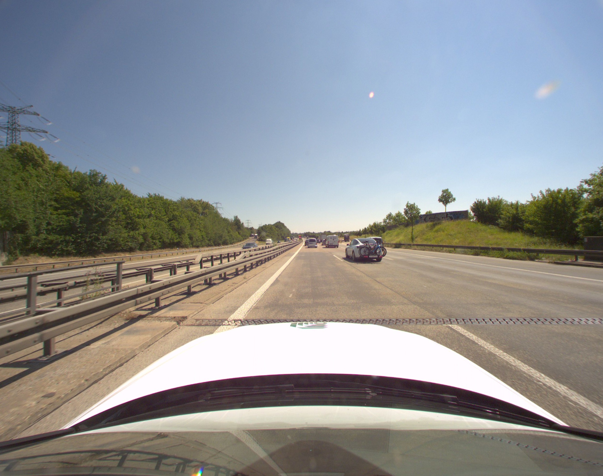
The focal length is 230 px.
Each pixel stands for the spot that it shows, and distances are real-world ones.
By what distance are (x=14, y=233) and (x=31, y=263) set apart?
323 cm

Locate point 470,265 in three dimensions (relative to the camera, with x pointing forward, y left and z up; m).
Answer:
(12.21, -8.90, -1.53)

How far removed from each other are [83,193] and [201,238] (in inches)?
1544

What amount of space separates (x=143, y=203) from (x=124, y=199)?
7771mm

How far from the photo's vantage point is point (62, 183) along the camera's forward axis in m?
27.4

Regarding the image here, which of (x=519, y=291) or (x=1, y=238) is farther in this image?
(x=1, y=238)

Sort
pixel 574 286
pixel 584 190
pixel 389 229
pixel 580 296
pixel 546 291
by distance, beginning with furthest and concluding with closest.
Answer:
pixel 389 229 > pixel 584 190 > pixel 574 286 > pixel 546 291 > pixel 580 296

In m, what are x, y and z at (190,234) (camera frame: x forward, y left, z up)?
(59.88, 30.64, 0.45)

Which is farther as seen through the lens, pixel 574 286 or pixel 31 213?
pixel 31 213

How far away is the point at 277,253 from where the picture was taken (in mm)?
23316

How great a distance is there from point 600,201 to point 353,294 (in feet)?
67.6

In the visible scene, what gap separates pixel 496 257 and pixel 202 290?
19796 mm

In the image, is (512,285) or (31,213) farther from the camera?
(31,213)

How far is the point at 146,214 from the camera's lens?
38.6 m

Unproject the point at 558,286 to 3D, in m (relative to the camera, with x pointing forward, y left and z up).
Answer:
(6.62, -7.42, -1.44)

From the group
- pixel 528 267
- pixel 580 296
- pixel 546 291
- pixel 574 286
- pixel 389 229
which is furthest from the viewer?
pixel 389 229

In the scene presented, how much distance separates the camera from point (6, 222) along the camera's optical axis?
1912cm

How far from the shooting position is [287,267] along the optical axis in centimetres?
1278

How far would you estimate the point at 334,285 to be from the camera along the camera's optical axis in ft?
24.0

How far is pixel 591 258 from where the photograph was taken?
1255cm

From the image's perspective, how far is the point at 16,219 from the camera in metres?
20.7

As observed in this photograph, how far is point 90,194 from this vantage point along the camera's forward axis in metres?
27.8

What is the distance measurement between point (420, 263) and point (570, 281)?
6104 mm
